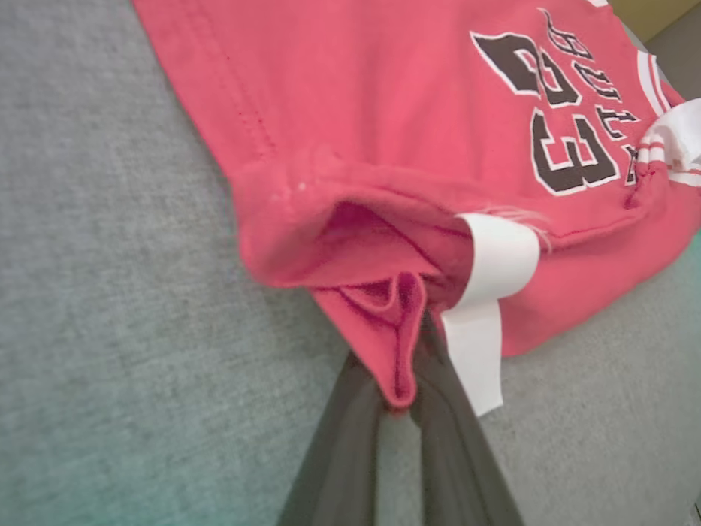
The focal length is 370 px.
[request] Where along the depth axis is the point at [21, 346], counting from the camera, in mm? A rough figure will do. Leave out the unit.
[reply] 79
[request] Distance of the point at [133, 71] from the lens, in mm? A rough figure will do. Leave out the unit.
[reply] 111
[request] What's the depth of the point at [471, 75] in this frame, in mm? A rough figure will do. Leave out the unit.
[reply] 163
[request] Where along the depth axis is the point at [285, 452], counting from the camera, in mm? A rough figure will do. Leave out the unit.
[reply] 93
